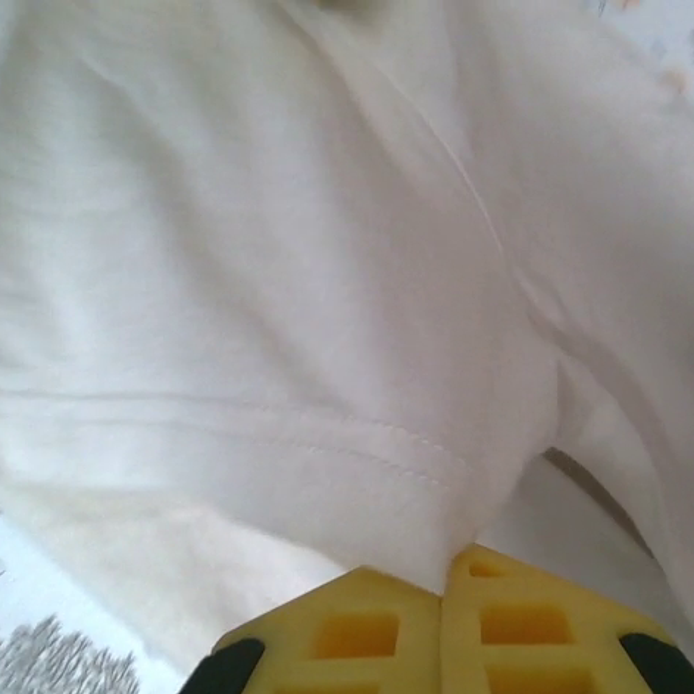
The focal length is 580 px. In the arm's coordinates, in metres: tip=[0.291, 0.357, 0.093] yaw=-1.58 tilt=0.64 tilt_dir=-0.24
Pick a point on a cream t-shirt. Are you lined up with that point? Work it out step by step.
Cream t-shirt: at (252, 265)
Where the gripper would land, going straight down: (393, 521)
Gap right in the picture ~ -0.041 m
Gap up in the picture ~ 0.072 m
Picture right, in the arm's axes = (cos(yaw), sin(yaw)) = (cos(-1.58), sin(-1.58)) = (-0.009, -1.000)
Picture up, in the arm's axes = (-sin(yaw), cos(yaw)) = (1.000, -0.009)
Move = gap right * picture right + gap up * picture up = -0.041 * (-0.009, -1.000) + 0.072 * (1.000, -0.009) = (0.072, 0.040) m
New position = tip + move = (0.291, 0.357) + (0.072, 0.040) = (0.363, 0.397) m
Length of the move = sqrt(0.072**2 + 0.040**2) = 0.082 m
Lined up (within 0.02 m)? 0.082 >= 0.02, so no
